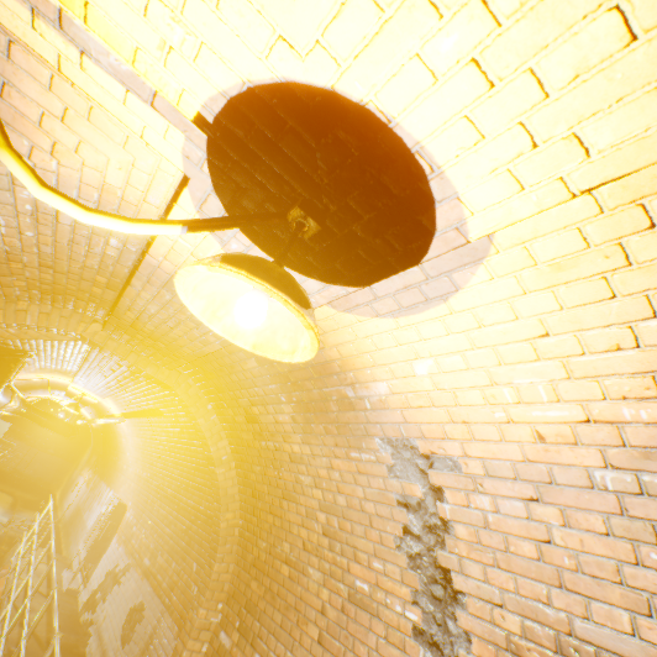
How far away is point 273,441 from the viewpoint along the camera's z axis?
366 centimetres

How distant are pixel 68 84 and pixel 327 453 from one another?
2.62 meters

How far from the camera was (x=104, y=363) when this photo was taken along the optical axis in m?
5.51

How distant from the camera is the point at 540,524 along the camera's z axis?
179cm

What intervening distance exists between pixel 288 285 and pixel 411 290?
2.64 feet

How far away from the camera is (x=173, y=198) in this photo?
186 centimetres

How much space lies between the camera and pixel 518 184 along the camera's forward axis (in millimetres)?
1068

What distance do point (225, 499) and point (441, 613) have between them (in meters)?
2.89

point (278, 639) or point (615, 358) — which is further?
point (278, 639)

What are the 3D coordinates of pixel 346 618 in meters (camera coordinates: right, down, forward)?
(0.12, 2.08, 2.84)

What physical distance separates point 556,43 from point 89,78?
138 centimetres

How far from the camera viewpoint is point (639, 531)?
4.91ft

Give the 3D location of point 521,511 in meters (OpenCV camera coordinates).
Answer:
(0.88, 0.84, 1.85)

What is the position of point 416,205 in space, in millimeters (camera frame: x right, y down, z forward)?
(272, -382, 1243)

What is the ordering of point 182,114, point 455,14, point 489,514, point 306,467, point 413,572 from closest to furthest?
point 455,14, point 182,114, point 489,514, point 413,572, point 306,467

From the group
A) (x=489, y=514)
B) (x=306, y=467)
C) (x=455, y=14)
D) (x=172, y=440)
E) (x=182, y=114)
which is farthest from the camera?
(x=172, y=440)

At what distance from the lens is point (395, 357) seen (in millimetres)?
2066

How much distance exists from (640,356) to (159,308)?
2.72 meters

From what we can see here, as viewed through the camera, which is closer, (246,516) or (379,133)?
(379,133)

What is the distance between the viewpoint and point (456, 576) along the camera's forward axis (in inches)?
85.6

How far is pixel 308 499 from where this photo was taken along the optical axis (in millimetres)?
3356

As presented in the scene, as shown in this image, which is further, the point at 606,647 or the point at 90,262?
the point at 90,262

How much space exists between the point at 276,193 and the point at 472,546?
1991 millimetres
